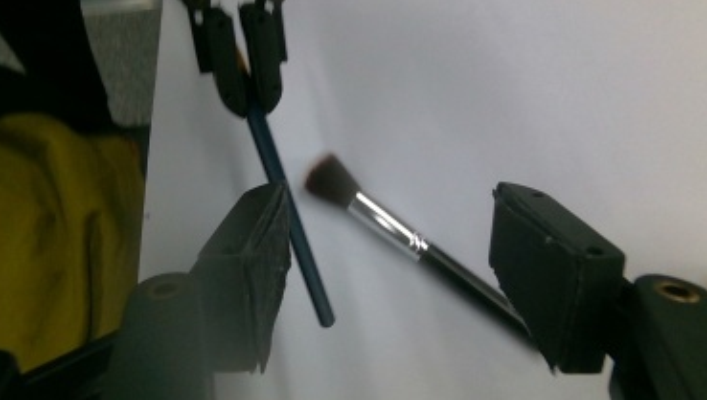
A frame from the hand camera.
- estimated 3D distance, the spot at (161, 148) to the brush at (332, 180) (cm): 10.4
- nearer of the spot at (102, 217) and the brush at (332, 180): brush at (332, 180)
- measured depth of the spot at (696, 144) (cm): 26.0
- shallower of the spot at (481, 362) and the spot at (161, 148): spot at (481, 362)
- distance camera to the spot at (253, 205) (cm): 9.0
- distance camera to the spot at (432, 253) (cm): 21.0
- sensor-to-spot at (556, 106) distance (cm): 26.8
